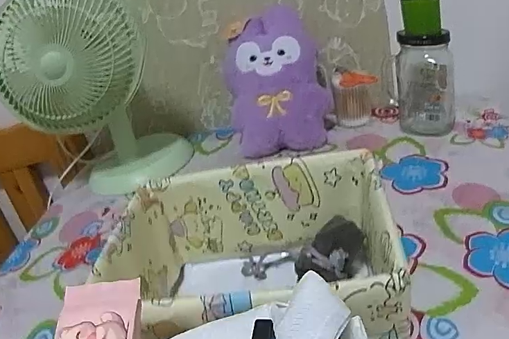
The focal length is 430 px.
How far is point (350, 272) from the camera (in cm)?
31.5
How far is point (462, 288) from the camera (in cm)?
32.3
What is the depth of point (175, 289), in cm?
36.6
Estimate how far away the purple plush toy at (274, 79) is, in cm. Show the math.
Actual span ≈ 12.2 cm
Edge pixels: (229, 87), (315, 73)
Span in pixels = sqrt((315 - 229)^2 + (87 - 73)^2) = 87 px
Distance = focal length * actual span / span in pixels = 430 * 12.2 / 87 = 60.3 cm
